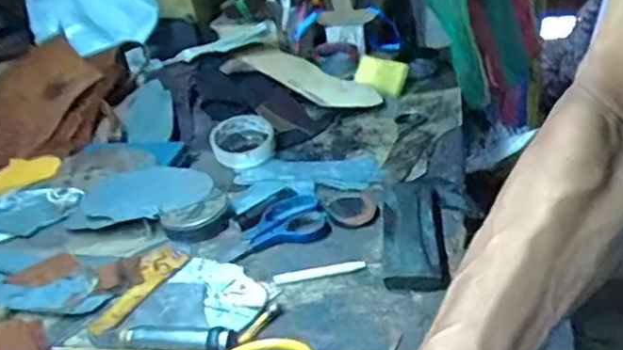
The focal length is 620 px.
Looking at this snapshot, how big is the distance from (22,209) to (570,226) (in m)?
0.658

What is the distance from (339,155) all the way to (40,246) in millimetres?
378

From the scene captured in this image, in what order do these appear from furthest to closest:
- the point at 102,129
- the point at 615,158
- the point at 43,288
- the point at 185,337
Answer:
the point at 102,129 → the point at 43,288 → the point at 185,337 → the point at 615,158

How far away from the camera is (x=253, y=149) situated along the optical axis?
81.2 centimetres

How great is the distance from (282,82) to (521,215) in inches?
25.24

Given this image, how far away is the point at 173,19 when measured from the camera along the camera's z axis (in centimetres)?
117.0

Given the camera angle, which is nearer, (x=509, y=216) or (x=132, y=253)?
(x=509, y=216)

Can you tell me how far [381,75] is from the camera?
3.071ft

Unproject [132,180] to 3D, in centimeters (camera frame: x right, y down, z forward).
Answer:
(-21.8, 0.6, 75.4)

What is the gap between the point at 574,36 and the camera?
252.4 cm

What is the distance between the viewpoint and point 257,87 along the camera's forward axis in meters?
0.935

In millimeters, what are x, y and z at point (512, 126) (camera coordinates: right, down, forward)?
(333, -80, 1022)

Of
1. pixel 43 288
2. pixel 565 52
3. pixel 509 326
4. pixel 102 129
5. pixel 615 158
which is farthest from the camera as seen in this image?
pixel 565 52

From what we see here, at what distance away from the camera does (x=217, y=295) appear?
1.874ft

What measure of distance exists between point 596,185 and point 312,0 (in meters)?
0.797

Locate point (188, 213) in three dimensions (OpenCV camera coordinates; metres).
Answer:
(-0.134, 0.041, 0.670)

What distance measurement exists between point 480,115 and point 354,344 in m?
0.584

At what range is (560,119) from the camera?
359 millimetres

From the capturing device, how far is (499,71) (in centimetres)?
100.7

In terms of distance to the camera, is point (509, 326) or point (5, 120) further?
point (5, 120)

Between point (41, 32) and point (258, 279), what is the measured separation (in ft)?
2.326

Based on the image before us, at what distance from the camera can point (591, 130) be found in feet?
1.119

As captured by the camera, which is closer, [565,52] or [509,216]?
[509,216]
